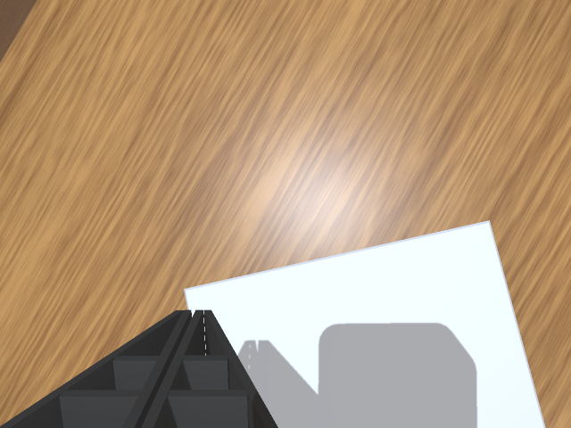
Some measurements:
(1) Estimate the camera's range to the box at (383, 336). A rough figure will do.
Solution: 188 mm.
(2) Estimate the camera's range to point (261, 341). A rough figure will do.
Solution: 192 mm.
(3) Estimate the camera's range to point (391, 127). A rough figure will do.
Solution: 253 mm.
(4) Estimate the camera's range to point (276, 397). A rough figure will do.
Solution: 190 mm.
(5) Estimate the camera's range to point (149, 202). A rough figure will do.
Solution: 262 mm.
